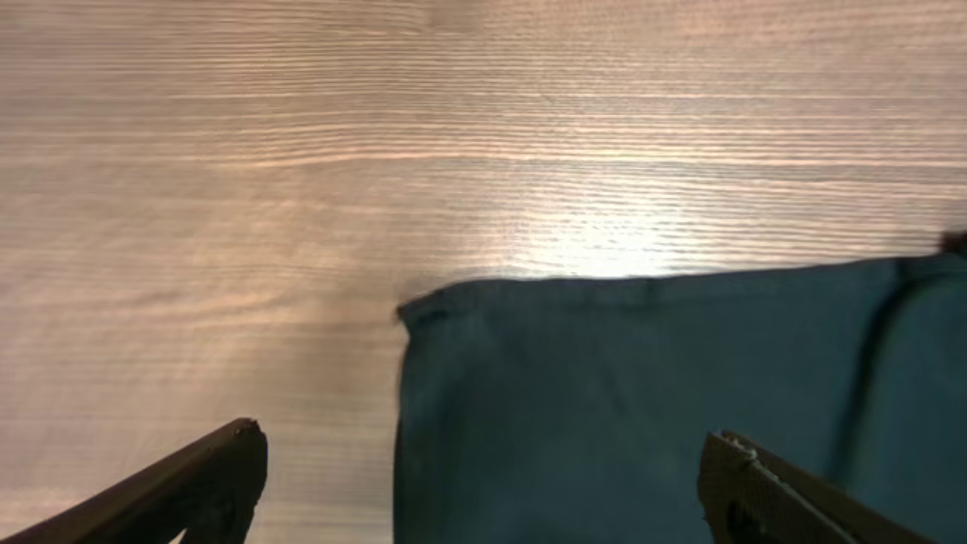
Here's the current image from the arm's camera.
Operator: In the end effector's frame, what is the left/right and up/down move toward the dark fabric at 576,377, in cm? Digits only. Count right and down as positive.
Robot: +5.4, +11.1
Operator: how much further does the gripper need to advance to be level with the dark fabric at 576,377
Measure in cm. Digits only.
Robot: 16.4
